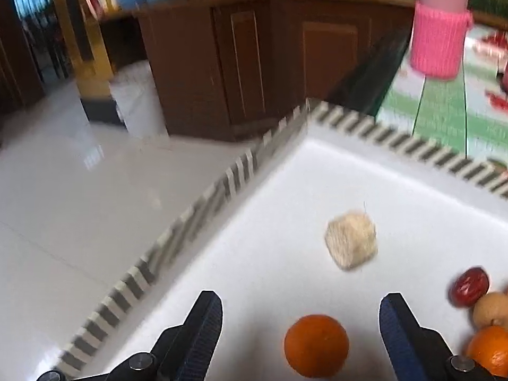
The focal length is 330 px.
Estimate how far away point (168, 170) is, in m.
1.493
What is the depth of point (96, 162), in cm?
157.4
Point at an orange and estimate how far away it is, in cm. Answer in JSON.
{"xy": [317, 340], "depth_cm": 14.1}
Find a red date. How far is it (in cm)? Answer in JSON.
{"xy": [473, 283], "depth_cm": 17.0}
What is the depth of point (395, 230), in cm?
21.7
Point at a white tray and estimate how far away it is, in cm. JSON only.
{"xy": [260, 254], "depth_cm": 19.9}
